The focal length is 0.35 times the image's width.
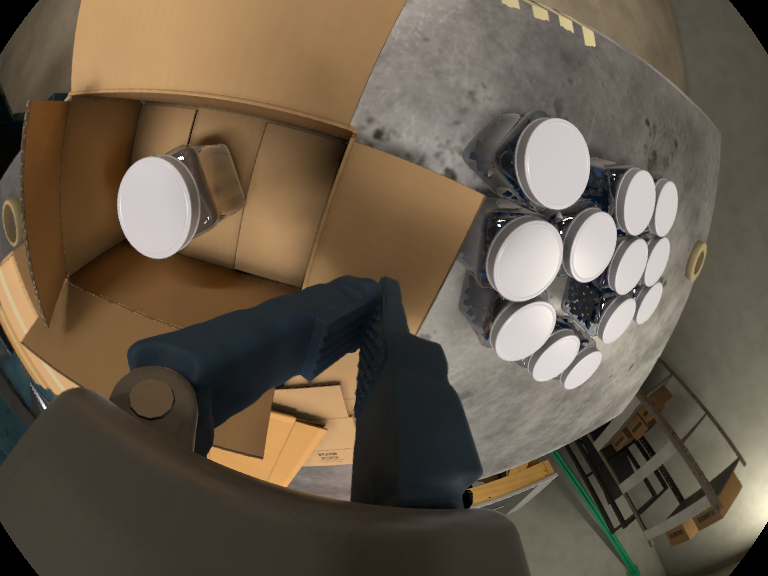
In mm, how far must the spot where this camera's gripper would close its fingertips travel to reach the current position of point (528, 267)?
142

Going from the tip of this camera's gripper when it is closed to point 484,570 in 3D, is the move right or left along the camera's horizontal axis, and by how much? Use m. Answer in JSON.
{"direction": "right", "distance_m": 0.021}

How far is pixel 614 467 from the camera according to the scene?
1738 millimetres

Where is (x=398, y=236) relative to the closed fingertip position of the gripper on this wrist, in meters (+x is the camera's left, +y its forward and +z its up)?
(-0.016, 0.009, 0.036)

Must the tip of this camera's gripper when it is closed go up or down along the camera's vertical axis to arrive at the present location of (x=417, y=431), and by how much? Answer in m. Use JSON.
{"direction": "down", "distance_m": 0.023}

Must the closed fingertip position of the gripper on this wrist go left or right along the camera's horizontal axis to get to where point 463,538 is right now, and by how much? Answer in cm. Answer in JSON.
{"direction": "right", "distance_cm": 1.9}

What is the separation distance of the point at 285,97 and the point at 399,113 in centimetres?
14.3

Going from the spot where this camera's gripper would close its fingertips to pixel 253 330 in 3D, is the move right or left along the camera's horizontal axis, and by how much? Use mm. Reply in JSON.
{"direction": "left", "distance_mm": 27}

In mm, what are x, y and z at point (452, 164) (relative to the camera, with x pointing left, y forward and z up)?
(-70, 251, 126)

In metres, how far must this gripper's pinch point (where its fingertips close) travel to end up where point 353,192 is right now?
0.062

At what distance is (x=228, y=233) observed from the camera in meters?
0.249

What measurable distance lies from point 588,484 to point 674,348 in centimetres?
163.8

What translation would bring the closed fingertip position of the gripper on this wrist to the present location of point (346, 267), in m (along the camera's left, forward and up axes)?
(0.015, 0.020, 0.019)

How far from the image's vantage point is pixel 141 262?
20.5 cm

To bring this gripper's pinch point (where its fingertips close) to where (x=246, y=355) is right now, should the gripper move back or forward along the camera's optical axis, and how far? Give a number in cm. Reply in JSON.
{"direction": "back", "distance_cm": 8.4}

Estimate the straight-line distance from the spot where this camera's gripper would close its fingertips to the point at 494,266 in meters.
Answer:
0.110

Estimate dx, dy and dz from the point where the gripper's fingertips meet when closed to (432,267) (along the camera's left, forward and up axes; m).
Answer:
(-0.036, 0.013, 0.019)

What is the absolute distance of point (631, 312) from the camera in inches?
10.47

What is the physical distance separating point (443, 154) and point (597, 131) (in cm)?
23.7

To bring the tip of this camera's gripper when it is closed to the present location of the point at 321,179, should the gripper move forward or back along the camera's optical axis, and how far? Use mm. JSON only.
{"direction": "forward", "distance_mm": 92}
